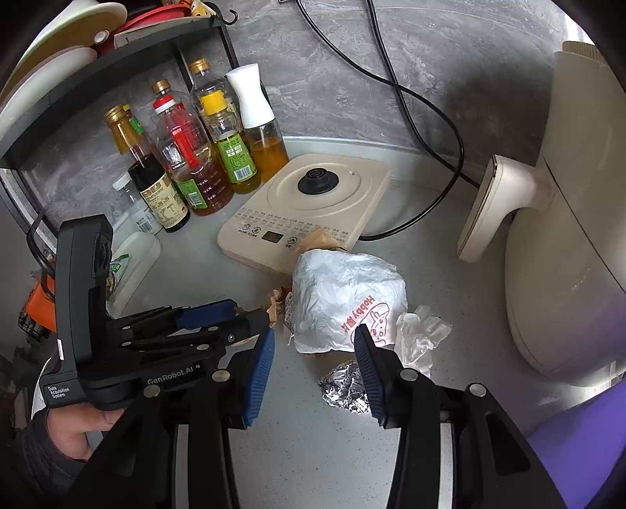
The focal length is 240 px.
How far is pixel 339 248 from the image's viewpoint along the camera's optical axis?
0.218m

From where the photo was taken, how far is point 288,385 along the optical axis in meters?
0.193

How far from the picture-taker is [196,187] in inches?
13.09

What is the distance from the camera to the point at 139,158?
0.905ft

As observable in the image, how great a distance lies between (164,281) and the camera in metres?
0.304

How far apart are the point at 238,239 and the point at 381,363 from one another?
9.27 inches

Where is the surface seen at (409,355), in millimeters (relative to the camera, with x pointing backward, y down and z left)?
(-150, 60, -67)

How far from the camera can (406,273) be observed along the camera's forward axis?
0.237m

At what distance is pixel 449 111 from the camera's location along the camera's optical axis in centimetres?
22.0

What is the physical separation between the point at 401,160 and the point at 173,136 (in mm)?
332

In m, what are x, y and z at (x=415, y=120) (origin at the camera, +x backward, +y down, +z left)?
(-0.257, -0.199, -0.137)

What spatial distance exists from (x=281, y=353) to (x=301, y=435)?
0.079 metres

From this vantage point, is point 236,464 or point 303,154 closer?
point 236,464

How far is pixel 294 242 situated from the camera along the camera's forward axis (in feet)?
0.839

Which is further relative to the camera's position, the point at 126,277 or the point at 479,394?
the point at 126,277

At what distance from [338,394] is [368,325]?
5.4 cm

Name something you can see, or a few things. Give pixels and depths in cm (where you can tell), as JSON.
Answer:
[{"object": "white paper bag", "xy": [344, 298], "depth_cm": 16.4}, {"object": "black shelf", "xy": [98, 78]}, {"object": "foil ball", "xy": [346, 386], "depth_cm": 14.9}]

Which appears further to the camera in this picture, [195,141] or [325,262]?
[195,141]
